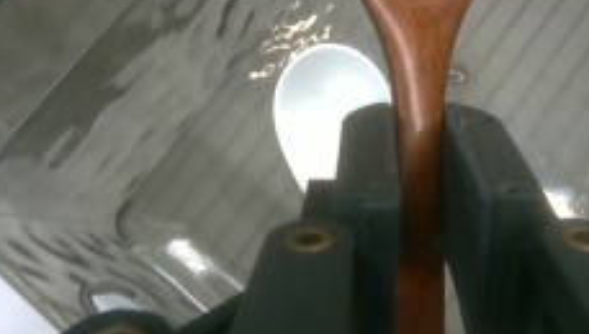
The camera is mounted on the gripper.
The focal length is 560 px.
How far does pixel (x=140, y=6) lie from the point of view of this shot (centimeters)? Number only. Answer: 16.3
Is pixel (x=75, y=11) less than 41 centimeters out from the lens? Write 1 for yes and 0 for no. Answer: 1
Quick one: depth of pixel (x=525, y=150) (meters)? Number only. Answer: 0.200
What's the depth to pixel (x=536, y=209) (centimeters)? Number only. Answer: 7.1
